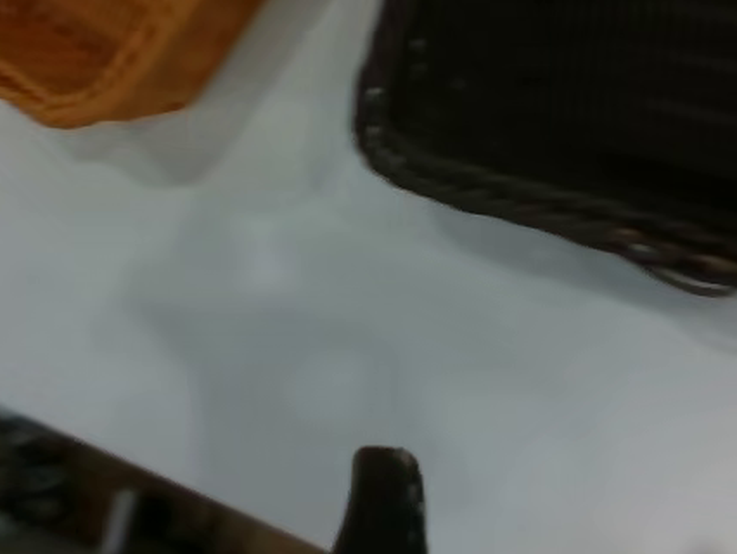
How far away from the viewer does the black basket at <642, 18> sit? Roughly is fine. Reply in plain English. It's 52 cm away.
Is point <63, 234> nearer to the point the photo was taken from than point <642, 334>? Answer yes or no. No.
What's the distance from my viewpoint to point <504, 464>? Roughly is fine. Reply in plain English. Looks like 51 cm.
